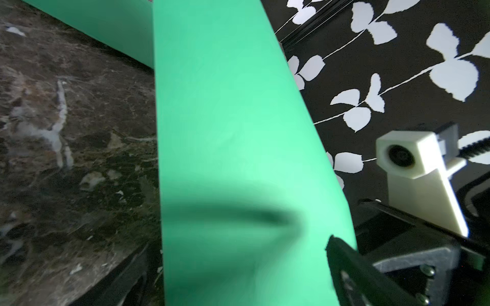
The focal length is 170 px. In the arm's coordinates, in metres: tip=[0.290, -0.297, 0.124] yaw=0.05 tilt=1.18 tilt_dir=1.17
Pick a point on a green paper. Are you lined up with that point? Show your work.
Green paper: pixel (228, 148)
Spot straight below the gripper: (156, 247)
Error right in the picture ≈ -0.030 m (measured parallel to the ground, though from here the point appears right of the landing spot)
Error up in the picture ≈ 0.038 m
Picture right, in the arm's axes = (cos(yaw), sin(yaw)) = (cos(0.05), sin(0.05)) = (0.999, 0.050)
Picture up, in the arm's axes = (-sin(yaw), cos(yaw)) = (-0.050, 0.999)
Move = error right × picture right + error up × picture up = -0.030 × (0.999, 0.050) + 0.038 × (-0.050, 0.999) = (-0.032, 0.036) m
New position = tip + move = (0.290, -0.297) + (-0.032, 0.036) = (0.258, -0.261) m
Distance to move = √((-0.032)² + 0.036²) = 0.048 m
Lined up (within 0.02 m)? 0.048 ≥ 0.02, so no
